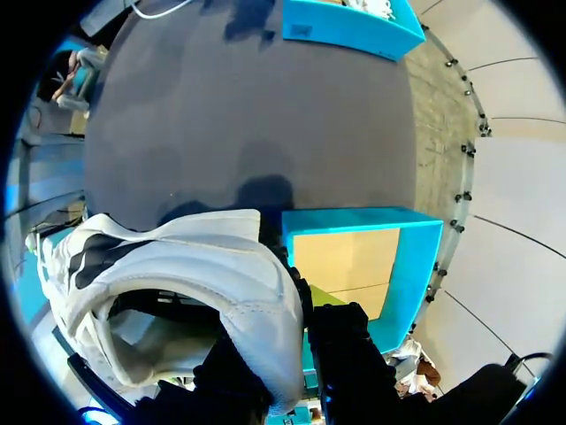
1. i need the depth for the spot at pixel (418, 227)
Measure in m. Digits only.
0.351
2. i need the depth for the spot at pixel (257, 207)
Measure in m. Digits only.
0.372
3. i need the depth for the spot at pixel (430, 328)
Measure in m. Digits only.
1.392
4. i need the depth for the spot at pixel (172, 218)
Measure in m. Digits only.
0.353
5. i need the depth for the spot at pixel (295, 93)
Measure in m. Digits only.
0.323
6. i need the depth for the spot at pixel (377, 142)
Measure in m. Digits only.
0.367
